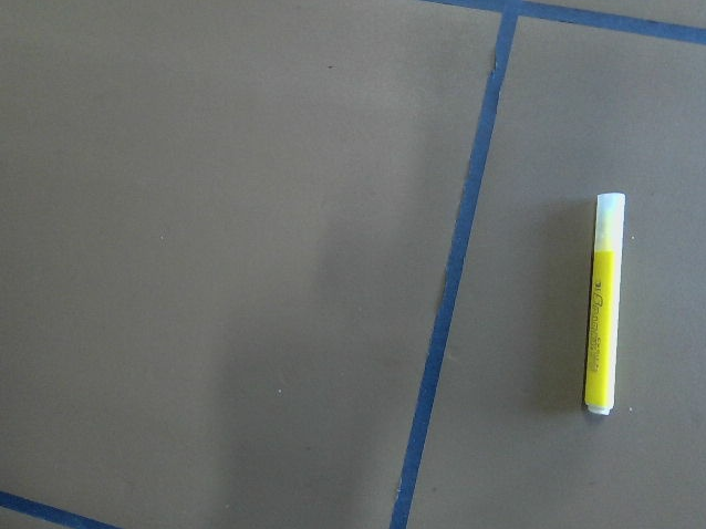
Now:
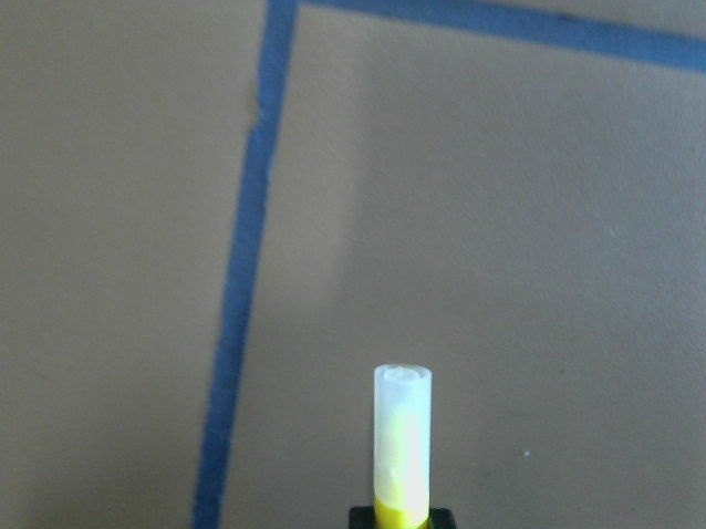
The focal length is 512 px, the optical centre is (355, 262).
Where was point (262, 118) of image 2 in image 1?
[494, 67]
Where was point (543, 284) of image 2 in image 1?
[641, 151]
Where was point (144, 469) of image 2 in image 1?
[421, 245]
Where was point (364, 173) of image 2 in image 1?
[546, 94]
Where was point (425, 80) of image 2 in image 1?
[579, 49]
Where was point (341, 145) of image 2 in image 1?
[534, 80]
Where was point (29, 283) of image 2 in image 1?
[367, 147]
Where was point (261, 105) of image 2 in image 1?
[494, 60]
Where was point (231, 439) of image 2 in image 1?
[469, 230]
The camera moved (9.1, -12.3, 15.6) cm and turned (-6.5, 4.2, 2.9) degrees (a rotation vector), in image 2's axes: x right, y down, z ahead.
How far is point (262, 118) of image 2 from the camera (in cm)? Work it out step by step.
Match in image 1: (494, 67)
Lens distortion: small
Without the rotation = (494, 67) rotated by (6.5, -4.2, -2.9) degrees = (449, -5)
Disparity in x = 449 − 262 = 187 px
Pixels from centre = 449 − 355 = 94 px
Depth = (focal length × move right − pixels from centre × move ahead) ÷ disparity = (512 × 9.1 − 94 × 15.6) ÷ 187 = (4659.2 − 1466.4) ÷ 187 = 3192.8 ÷ 187 = 17.1 cm
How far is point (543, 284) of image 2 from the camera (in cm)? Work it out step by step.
Match in image 1: (641, 151)
Lens distortion: small
Without the rotation = (641, 151) rotated by (6.5, -4.2, -2.9) degrees = (595, 80)
Disparity in y = 80 − 284 = -204 px
Pixels from centre = 80 − 262 = -182 px
Depth = (focal length × move down − pixels from centre × move ahead) ÷ disparity = (512 × (-12.3) − (-182) × 15.6) ÷ (-204) = (-6297.6 − (-2839.2)) ÷ (-204) = -3458.4 ÷ (-204) = 17.0 cm
